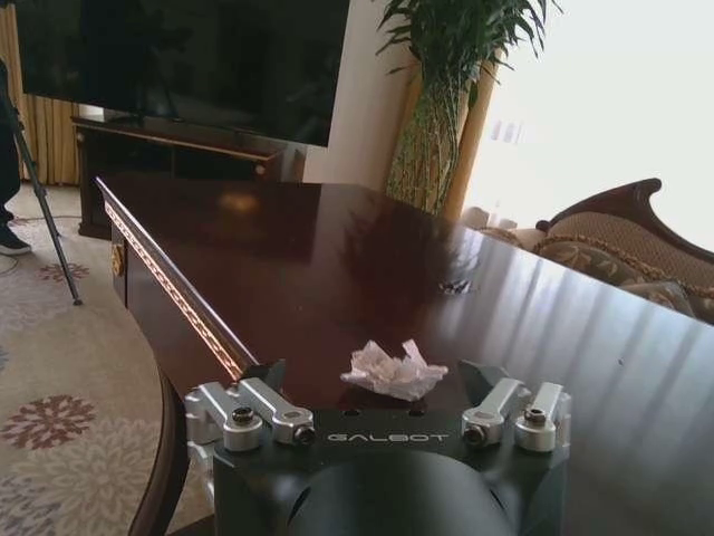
The camera sees pixel (376, 341) at a depth of 307mm.
Seen from the camera, pixel (47, 452) lies at a depth of 1072mm.
From the viewpoint of this photo, pixel (37, 152) is 2797mm away.
Pixel (163, 516) appears at a camera distance of 707mm.
Relative to the camera, pixel (640, 348) sits at a depth of 365mm.
The depth of pixel (163, 79) minus the depth of pixel (165, 341) comes out to 1753mm.
The actual distance between pixel (163, 516) and pixel (47, 452) is close to 582mm.
